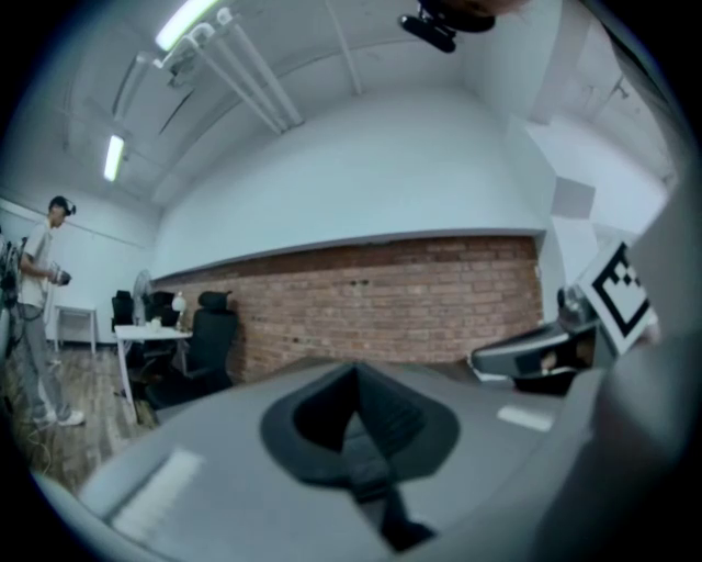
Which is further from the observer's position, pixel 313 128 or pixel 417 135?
pixel 313 128

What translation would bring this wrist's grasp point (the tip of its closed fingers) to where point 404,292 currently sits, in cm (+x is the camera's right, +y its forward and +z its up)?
(26.9, 74.6, -0.8)

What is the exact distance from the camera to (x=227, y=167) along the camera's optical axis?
1.433m

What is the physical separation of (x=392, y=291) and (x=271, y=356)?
0.919 m

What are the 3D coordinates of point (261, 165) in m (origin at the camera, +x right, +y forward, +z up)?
(-0.828, 1.215, 1.062)

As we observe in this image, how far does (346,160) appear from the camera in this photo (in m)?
0.944

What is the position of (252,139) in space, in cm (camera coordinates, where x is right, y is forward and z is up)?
(-116.5, 140.4, 165.7)

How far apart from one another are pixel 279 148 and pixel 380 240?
4.316ft

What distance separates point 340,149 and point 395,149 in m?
0.384

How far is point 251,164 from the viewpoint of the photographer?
127.5 centimetres

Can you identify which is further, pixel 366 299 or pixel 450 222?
pixel 366 299

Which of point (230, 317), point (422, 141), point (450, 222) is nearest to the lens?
point (450, 222)

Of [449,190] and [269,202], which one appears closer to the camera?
[449,190]

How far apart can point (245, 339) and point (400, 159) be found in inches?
65.31

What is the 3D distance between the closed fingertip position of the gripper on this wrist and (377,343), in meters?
0.802

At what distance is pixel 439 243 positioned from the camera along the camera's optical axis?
841 mm

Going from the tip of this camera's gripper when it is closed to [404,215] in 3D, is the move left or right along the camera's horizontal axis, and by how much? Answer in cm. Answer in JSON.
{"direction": "right", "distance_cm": 25.5}

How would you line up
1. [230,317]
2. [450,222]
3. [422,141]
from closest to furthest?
1. [450,222]
2. [422,141]
3. [230,317]

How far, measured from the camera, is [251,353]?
1078 millimetres

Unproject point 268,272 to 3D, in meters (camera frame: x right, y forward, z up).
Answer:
(-0.620, 1.139, 0.061)

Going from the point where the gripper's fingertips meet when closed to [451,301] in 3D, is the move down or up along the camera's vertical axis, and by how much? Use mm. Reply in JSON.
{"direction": "down", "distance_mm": 52}

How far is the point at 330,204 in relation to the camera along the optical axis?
91.4 cm

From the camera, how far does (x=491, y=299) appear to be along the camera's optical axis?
716mm

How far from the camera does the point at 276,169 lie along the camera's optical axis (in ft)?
3.700

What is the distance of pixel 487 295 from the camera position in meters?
0.726

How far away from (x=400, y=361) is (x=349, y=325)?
342 mm

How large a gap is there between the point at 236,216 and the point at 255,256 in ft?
1.521
